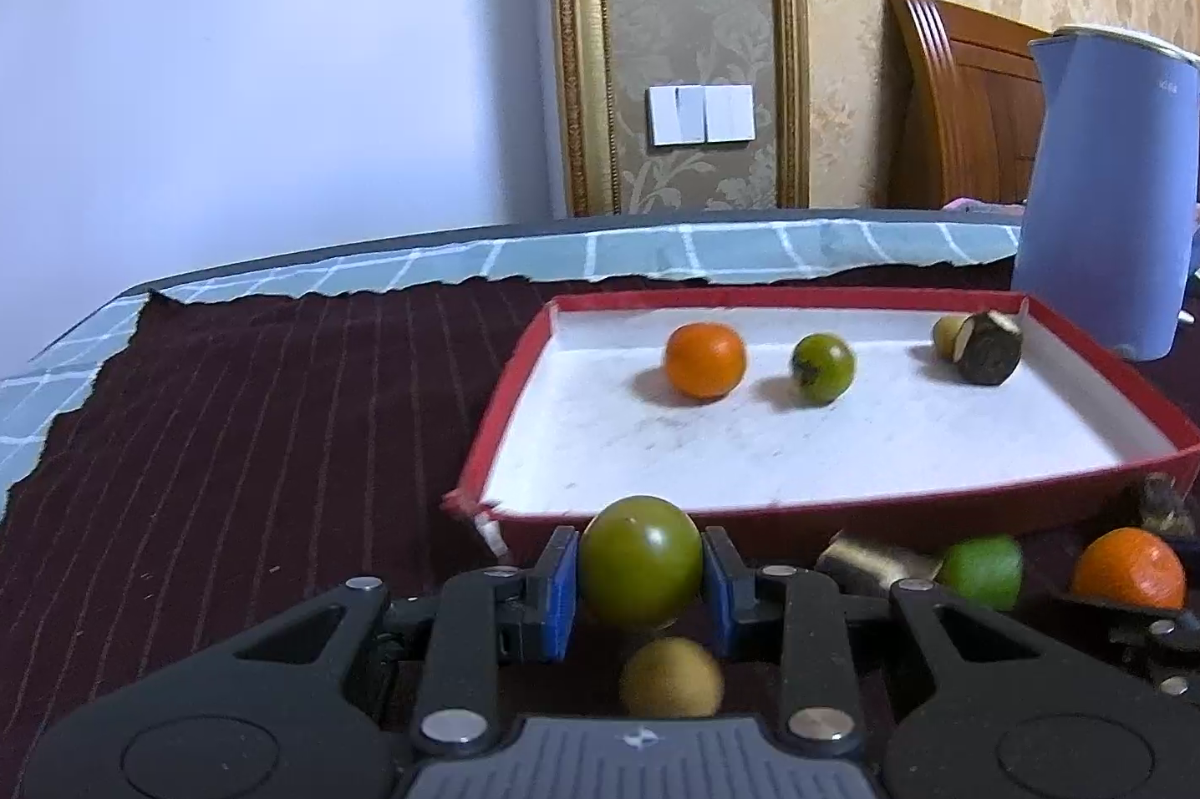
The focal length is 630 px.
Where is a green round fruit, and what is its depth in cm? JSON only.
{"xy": [638, 568], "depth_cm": 13.4}
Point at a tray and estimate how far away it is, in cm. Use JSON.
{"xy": [926, 460], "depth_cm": 26.2}
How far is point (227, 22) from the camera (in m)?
0.647
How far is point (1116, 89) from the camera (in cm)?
28.6
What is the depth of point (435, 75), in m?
0.803
